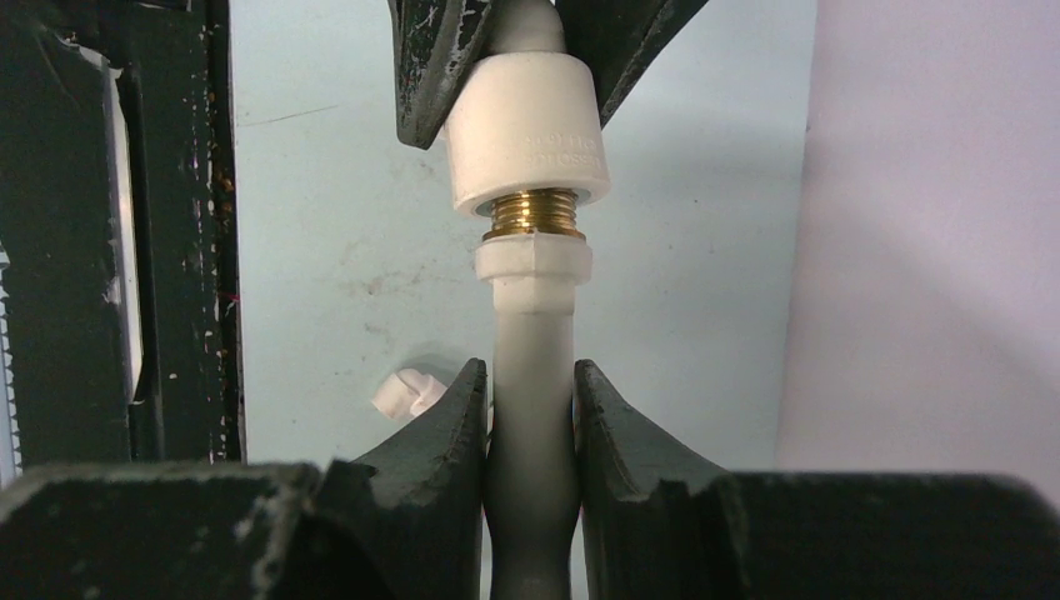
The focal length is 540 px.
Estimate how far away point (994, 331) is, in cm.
58.9
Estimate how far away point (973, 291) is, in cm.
60.3
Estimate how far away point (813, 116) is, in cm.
74.2
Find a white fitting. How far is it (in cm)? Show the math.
Position in the image: (524, 138)
Edges: (449, 115), (594, 96)
Span in the image = sqrt((594 - 449)^2 + (115 - 96)^2) = 146 px
Real span: about 3.3 cm
Distance = focal length * real span / span in the image = 540 * 3.3 / 146 = 12.2 cm
